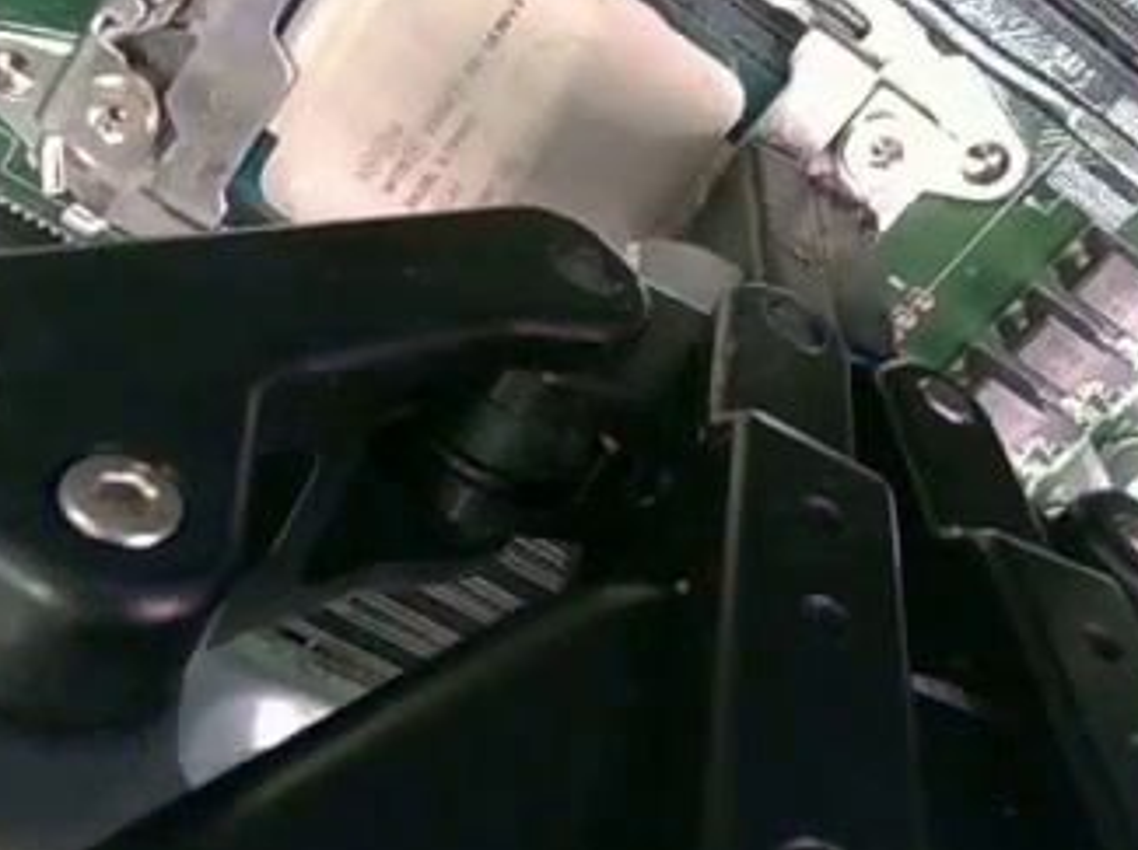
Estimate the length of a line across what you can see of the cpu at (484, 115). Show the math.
Physical span ≈ 4.4 cm
Opposite edges: (324, 25), (681, 226)
Apparent span = √((681 − 324)² + (226 − 25)²) = 410 px
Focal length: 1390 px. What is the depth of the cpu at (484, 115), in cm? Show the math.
Depth = focal length × physical span / apparent span = 1390 × 4.4 / 410 = 14.9 cm
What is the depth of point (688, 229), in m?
0.16
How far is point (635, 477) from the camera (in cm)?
11.7
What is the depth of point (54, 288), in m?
0.08
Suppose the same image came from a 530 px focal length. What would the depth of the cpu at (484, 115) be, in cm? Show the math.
Depth = focal length × physical span / apparent span = 530 × 4.4 / 410 = 5.7 cm
